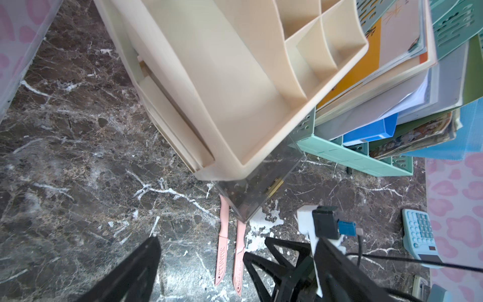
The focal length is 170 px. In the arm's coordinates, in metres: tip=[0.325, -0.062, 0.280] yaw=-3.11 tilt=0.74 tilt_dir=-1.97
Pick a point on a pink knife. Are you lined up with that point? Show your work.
Pink knife: pixel (225, 208)
Going straight down, the gripper lands at: (188, 203)
Error right in the picture ~ 0.077 m
Error up in the picture ~ -0.012 m
Picture right, in the arm's axes = (cos(yaw), sin(yaw)) = (cos(-3.11), sin(-3.11)) = (-1.000, -0.032)
Picture up, in the arm's axes = (-sin(yaw), cos(yaw)) = (0.032, -1.000)
Move = error right * picture right + error up * picture up = 0.077 * (-1.000, -0.032) + (-0.012) * (0.032, -1.000) = (-0.077, 0.010) m
Target = tip + move = (0.325, -0.062) + (-0.077, 0.010) = (0.248, -0.052) m
Length of the move = sqrt((-0.077)**2 + 0.010**2) = 0.078 m
Lined up (within 0.02 m)? 0.078 >= 0.02, so no
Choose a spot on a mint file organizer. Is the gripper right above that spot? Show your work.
Mint file organizer: pixel (353, 156)
Going straight down, the gripper lands at: (188, 203)
Error right in the picture ~ 0.371 m
Error up in the picture ~ 0.093 m
Picture right, in the arm's axes = (cos(yaw), sin(yaw)) = (cos(-3.11), sin(-3.11)) = (-1.000, -0.032)
Picture up, in the arm's axes = (-sin(yaw), cos(yaw)) = (0.032, -1.000)
Move = error right * picture right + error up * picture up = 0.371 * (-1.000, -0.032) + 0.093 * (0.032, -1.000) = (-0.368, -0.105) m
Target = tip + move = (0.325, -0.062) + (-0.368, -0.105) = (-0.043, -0.167) m
Length of the move = sqrt((-0.368)**2 + (-0.105)**2) = 0.383 m
Lined up (within 0.02 m)? 0.383 >= 0.02, so no
